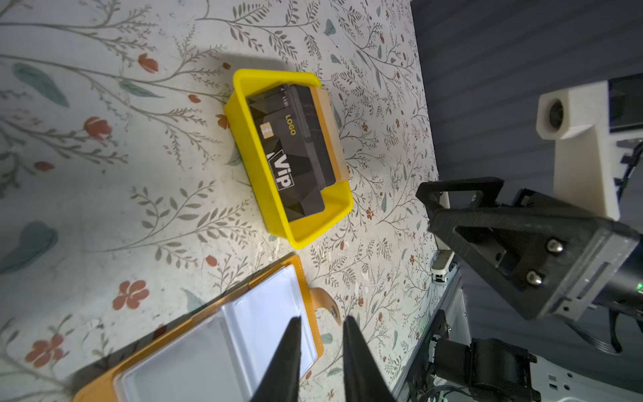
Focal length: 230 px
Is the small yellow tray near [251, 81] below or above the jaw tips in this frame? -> The small yellow tray near [251, 81] appears above the jaw tips in the frame.
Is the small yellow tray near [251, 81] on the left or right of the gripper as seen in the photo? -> The answer is left.
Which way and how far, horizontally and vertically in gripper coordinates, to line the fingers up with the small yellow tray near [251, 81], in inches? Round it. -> Shift 2 in left and 3 in up.
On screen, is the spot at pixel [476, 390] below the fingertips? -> Yes.
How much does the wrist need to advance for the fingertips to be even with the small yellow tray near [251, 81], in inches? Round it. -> About 5 in, forward only.
